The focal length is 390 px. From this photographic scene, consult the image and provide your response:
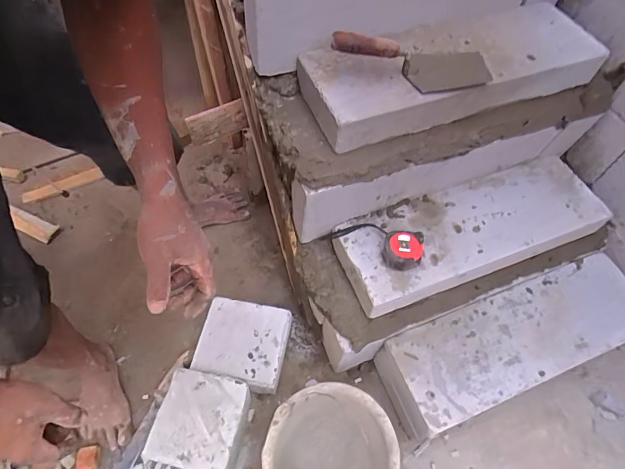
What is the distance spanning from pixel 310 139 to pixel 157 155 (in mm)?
410

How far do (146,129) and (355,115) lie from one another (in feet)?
1.245

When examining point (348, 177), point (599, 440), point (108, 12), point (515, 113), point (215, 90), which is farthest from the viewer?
point (215, 90)

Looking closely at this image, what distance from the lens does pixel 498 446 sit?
3.042ft

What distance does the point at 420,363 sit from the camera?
33.06 inches

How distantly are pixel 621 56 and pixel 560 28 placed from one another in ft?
0.549

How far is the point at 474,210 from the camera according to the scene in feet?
3.013

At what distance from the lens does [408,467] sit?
894 mm

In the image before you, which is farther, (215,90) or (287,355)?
(215,90)

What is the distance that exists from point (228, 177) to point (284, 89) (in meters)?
0.587

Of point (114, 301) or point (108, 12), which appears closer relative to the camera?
point (108, 12)

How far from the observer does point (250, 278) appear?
1.139m

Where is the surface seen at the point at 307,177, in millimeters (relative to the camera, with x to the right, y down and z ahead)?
(-9, -104, 720)

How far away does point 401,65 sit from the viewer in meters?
0.759

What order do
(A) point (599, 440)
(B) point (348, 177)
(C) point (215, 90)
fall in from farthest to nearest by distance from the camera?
(C) point (215, 90)
(A) point (599, 440)
(B) point (348, 177)

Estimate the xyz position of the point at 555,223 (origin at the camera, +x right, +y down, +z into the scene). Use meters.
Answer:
(0.573, -0.025, 0.928)

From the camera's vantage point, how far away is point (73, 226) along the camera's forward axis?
121.3 cm

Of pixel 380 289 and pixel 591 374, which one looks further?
pixel 591 374

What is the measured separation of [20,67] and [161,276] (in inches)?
14.26

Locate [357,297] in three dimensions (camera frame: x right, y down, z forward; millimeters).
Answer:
(98, 137, 852)

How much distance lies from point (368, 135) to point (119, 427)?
0.845 m

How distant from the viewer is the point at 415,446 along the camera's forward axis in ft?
2.998

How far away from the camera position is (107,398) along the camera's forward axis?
2.976ft
